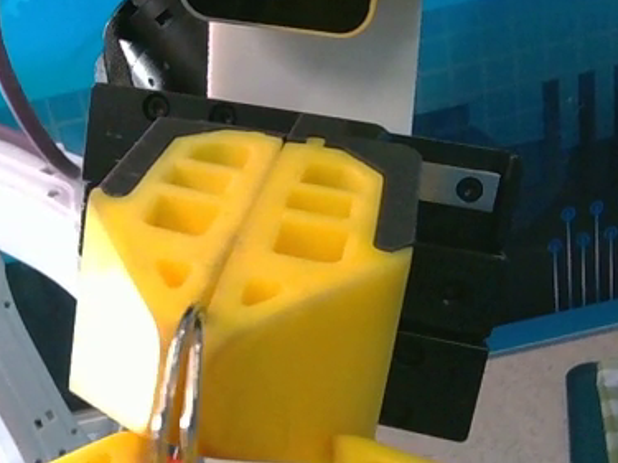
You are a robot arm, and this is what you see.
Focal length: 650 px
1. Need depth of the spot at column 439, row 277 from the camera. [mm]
It's about 150mm away.
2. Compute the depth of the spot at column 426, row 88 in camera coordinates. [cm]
The camera is 75.1cm from the spot at column 426, row 88.
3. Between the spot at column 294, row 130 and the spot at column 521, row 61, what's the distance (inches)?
Roughly 27.3in.
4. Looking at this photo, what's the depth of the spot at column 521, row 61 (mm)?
Approximately 761mm.
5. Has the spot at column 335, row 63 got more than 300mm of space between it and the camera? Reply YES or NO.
NO
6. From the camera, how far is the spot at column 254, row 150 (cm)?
Maybe 11.8cm.
